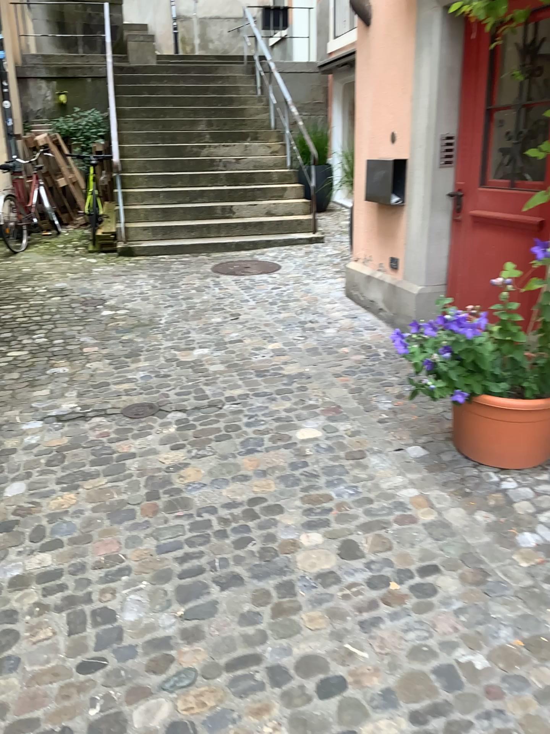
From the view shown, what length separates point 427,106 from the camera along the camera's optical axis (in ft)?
12.0

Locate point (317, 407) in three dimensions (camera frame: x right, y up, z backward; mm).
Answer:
(232, -253, -3205)

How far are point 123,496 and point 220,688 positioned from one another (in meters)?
1.02

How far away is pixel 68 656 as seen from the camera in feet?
5.97

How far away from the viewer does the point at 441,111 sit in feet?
12.0

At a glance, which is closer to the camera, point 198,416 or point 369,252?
point 198,416

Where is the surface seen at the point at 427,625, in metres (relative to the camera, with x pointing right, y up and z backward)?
(0.47, -0.82, -1.88)

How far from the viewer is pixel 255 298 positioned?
4.97m

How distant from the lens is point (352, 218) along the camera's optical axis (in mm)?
4637

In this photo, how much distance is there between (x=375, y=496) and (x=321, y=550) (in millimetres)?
401

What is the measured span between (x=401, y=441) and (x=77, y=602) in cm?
157

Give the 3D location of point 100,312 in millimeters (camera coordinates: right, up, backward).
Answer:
(-1348, 360, -4734)

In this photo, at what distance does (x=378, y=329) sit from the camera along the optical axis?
4273mm

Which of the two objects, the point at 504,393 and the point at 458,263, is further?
the point at 458,263

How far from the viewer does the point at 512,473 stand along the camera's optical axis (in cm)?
262

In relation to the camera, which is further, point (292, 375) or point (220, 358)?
point (220, 358)

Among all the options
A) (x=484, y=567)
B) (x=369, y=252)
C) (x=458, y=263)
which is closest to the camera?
(x=484, y=567)

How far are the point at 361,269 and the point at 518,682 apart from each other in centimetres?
338

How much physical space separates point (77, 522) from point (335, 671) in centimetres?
117

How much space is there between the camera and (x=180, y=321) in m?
4.51

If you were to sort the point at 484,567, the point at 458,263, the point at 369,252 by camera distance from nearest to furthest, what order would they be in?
1. the point at 484,567
2. the point at 458,263
3. the point at 369,252

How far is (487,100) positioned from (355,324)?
1.65 metres

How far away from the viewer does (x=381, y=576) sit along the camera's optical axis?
6.80 feet
